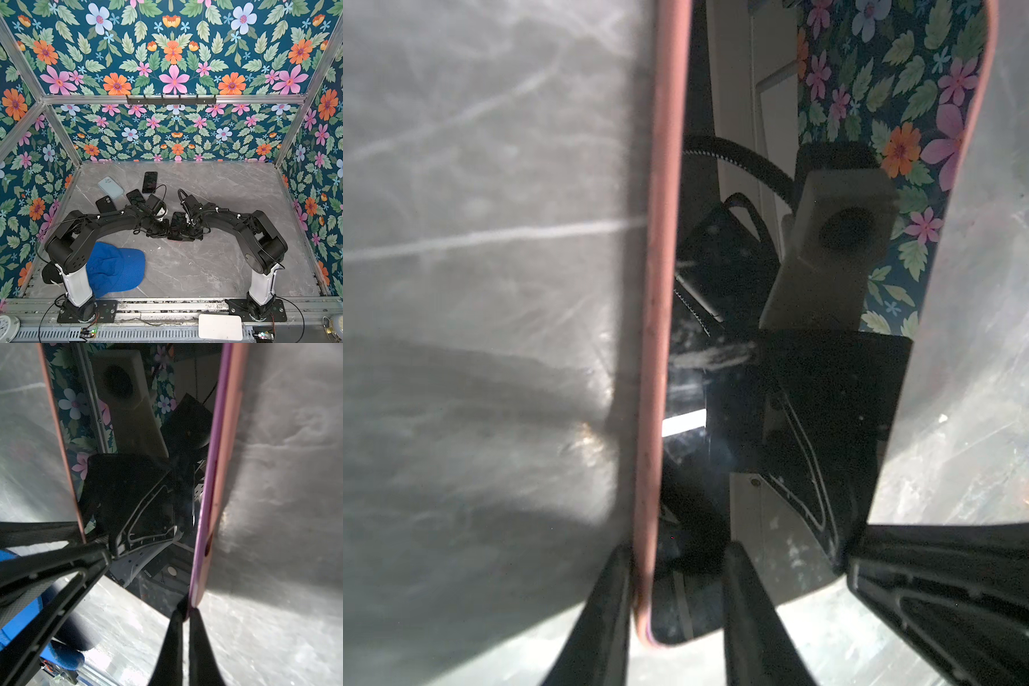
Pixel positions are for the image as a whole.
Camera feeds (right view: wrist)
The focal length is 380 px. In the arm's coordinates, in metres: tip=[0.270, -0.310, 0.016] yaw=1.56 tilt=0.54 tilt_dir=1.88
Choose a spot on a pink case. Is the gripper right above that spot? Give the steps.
Pink case: pixel (659, 268)
Going straight down, the gripper lands at: (677, 568)
Gap right in the image ≈ -0.005 m
Gap up in the image ≈ 0.068 m
Image right, in the arm's axes = (cos(yaw), sin(yaw)) = (cos(1.56), sin(1.56)) = (0.011, 1.000)
Image up, in the arm's axes = (-sin(yaw), cos(yaw)) = (-1.000, 0.011)
Move = gap right * image right + gap up * image up = -0.005 * (0.011, 1.000) + 0.068 * (-1.000, 0.011) = (-0.068, -0.004) m
Target = tip + move = (0.270, -0.310) + (-0.068, -0.004) = (0.202, -0.314) m
Length of the move = sqrt((-0.068)^2 + (-0.004)^2) = 0.068 m
Lined up (within 0.02 m)? 0.068 >= 0.02, so no
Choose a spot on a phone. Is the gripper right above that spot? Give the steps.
Phone: pixel (688, 380)
Going straight down, the gripper lands at: (677, 568)
Gap right in the image ≈ 0.001 m
Gap up in the image ≈ 0.047 m
Image right, in the arm's axes = (cos(yaw), sin(yaw)) = (cos(1.56), sin(1.56)) = (0.011, 1.000)
Image up, in the arm's axes = (-sin(yaw), cos(yaw)) = (-1.000, 0.011)
Move = gap right * image right + gap up * image up = 0.001 * (0.011, 1.000) + 0.047 * (-1.000, 0.011) = (-0.047, 0.002) m
Target = tip + move = (0.270, -0.310) + (-0.047, 0.002) = (0.223, -0.308) m
Length of the move = sqrt((-0.047)^2 + 0.002^2) = 0.047 m
Lined up (within 0.02 m)? 0.047 >= 0.02, so no
